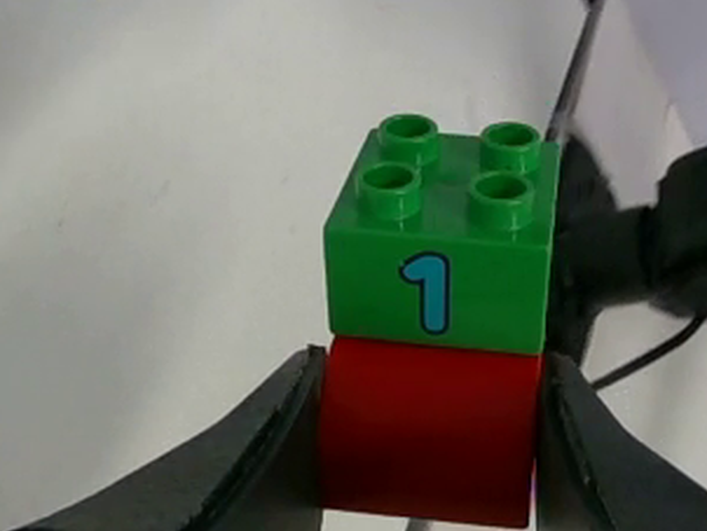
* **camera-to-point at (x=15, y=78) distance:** 31 cm.
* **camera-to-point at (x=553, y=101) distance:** 64 cm.
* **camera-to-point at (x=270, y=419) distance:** 11 cm.
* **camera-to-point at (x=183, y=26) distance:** 37 cm.
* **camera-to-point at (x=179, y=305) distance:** 35 cm.
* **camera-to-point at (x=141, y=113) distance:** 35 cm.
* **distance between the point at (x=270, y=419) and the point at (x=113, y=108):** 25 cm.
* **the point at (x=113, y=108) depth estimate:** 34 cm.
